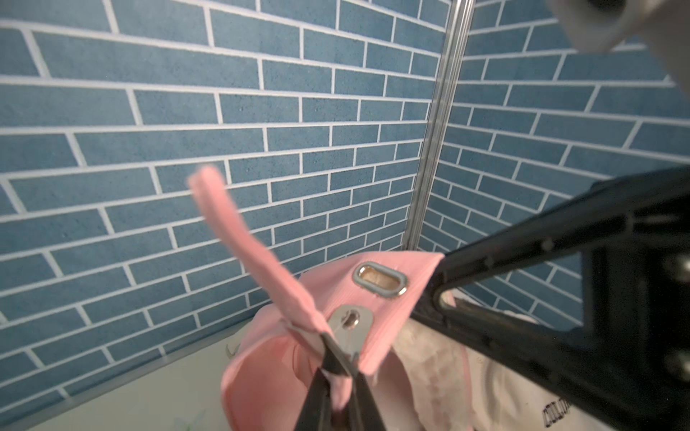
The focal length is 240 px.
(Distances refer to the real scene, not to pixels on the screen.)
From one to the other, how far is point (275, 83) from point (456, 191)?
0.47 meters

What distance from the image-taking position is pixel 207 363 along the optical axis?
404 mm

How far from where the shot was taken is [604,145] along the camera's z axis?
15.28 inches

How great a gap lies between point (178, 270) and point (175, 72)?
0.846ft

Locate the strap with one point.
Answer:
(239, 230)

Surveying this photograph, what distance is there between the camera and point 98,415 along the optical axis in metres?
0.34

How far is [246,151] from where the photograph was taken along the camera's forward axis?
37.2cm

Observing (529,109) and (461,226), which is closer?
(529,109)

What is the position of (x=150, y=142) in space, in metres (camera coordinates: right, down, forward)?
(-0.229, -0.103, 0.295)

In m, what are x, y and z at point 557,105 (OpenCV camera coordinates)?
(0.385, -0.205, 0.421)

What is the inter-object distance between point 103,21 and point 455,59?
1.902 feet

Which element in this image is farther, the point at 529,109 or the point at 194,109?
the point at 529,109

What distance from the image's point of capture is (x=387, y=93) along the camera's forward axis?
485 millimetres

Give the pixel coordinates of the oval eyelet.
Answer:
(381,278)

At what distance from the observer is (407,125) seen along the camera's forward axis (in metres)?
0.56

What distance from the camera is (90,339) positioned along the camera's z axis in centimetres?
33.9

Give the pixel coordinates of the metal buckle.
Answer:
(348, 323)

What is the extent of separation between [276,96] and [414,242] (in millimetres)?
541

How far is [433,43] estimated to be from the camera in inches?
19.82

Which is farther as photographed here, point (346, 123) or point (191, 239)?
point (346, 123)
